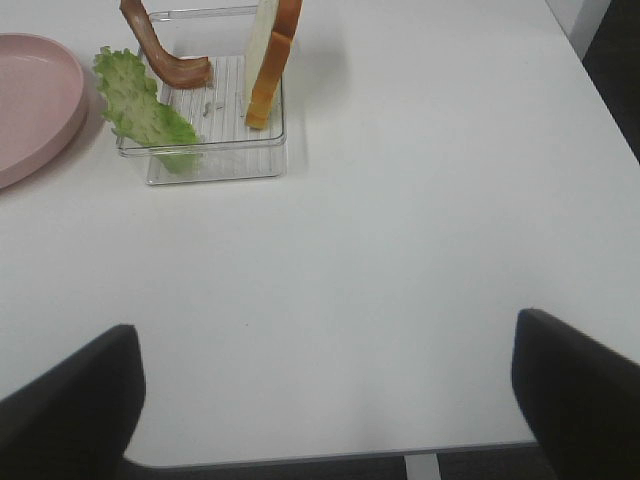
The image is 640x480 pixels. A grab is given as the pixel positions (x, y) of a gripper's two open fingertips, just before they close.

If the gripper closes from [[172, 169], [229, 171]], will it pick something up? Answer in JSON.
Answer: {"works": false, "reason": "too_narrow"}

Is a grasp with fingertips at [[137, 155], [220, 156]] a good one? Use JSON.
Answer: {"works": false, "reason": "too_narrow"}

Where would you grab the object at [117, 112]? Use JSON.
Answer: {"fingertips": [[88, 110], [167, 102]]}

